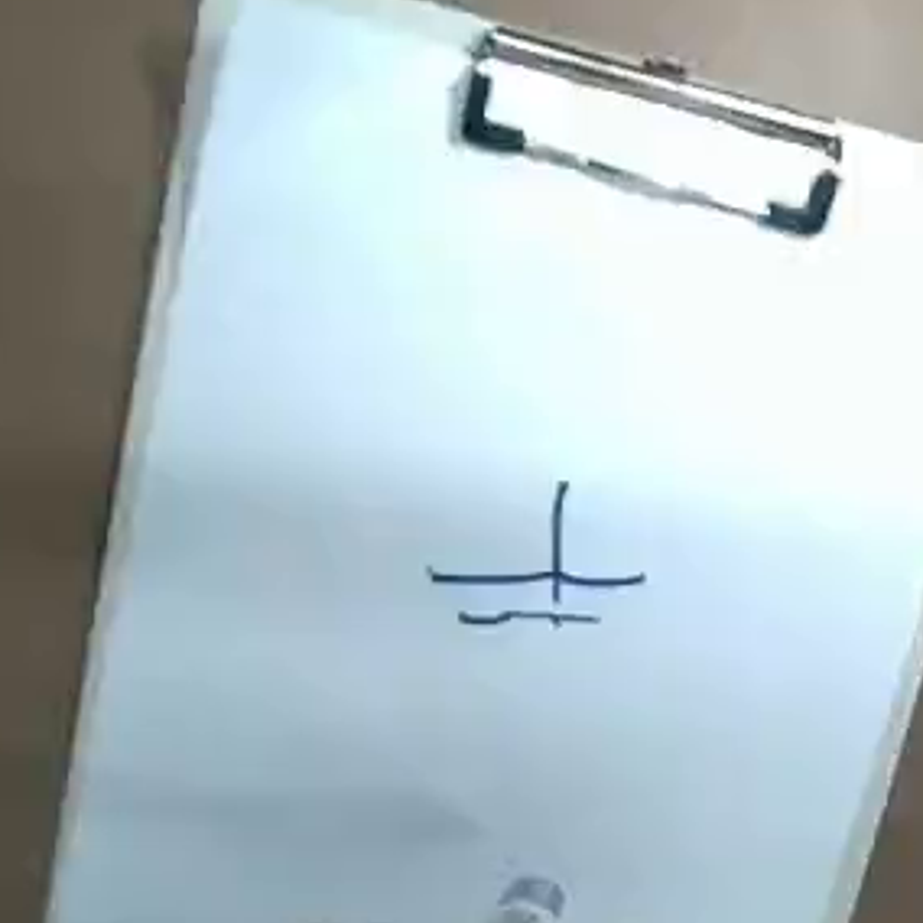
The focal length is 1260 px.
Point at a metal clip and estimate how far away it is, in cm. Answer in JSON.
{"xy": [651, 125], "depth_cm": 30.8}
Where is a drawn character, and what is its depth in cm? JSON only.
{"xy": [557, 573], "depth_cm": 33.2}
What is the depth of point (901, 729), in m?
0.357
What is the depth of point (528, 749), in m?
0.342
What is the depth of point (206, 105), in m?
0.296
